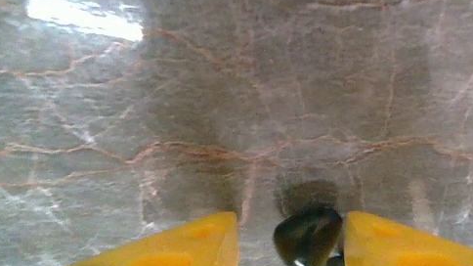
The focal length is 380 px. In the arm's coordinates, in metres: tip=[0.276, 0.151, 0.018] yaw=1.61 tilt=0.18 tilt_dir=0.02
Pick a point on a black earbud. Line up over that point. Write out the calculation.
Black earbud: pixel (308, 236)
Spot straight below the gripper: (292, 229)
Error right in the picture: about 0.004 m
Error up in the picture: about 0.004 m
Picture right, in the arm's axes = (cos(yaw), sin(yaw)) = (cos(1.61), sin(1.61)) = (-0.039, 0.999)
Picture up, in the arm's axes = (-sin(yaw), cos(yaw)) = (-0.999, -0.039)
Move = error right * picture right + error up * picture up = 0.004 * (-0.039, 0.999) + 0.004 * (-0.999, -0.039) = (-0.004, 0.004) m
Goal = tip + move = (0.276, 0.151) + (-0.004, 0.004) = (0.272, 0.155) m
Distance to move = sqrt((-0.004)^2 + 0.004^2) = 0.006 m
Already lined up (within 0.02 m)? 0.006 < 0.02, so yes
